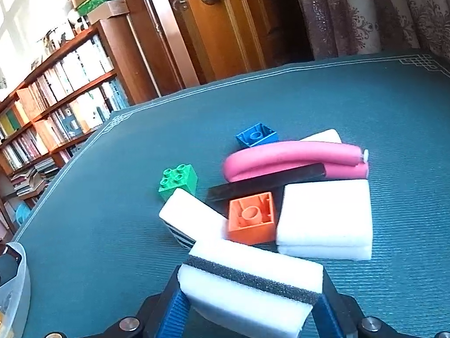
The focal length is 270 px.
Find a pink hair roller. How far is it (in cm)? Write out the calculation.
Location: (345, 161)
Edges: (224, 162), (366, 158)
Size in the image = √((366 − 224)² + (162 − 158)²) = 142 px
Physical size ≈ 11.1 cm
Distance from the camera = focal length × physical size / size in the image = 270 × 11.1 / 142 = 21.1 cm
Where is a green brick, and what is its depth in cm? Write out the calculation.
Location: (182, 177)
Edges: (159, 184), (197, 178)
Size in the image = √((197 − 159)² + (184 − 178)²) = 38 px
Physical size ≈ 3.8 cm
Distance from the camera = focal length × physical size / size in the image = 270 × 3.8 / 38 = 27.0 cm
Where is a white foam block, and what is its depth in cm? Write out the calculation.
Location: (192, 221)
Edges: (179, 243), (205, 204)
Size in the image = √((205 − 179)² + (243 − 204)²) = 47 px
Physical size ≈ 3.6 cm
Distance from the camera = focal length × physical size / size in the image = 270 × 3.6 / 47 = 20.7 cm
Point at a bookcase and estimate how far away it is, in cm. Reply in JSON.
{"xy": [40, 126], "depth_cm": 126.9}
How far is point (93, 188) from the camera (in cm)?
35.1
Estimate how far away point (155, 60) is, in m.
1.203
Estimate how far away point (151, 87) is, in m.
1.262
